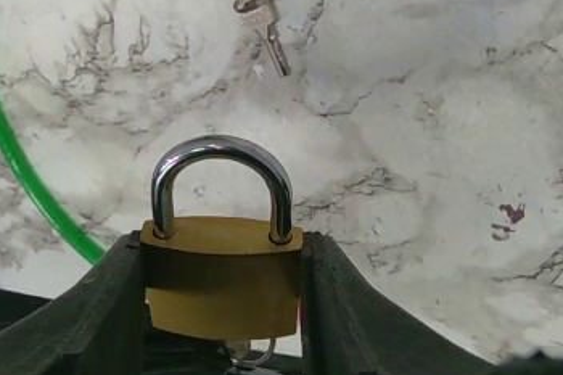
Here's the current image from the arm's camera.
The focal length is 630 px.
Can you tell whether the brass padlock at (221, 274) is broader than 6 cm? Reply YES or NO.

NO

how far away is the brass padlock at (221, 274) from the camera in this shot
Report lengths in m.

Around 0.139 m.

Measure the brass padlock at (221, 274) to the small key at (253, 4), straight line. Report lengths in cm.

Just about 17.3 cm.

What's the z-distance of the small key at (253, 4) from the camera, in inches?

About 11.1 in.

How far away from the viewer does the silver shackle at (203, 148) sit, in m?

About 0.129 m.

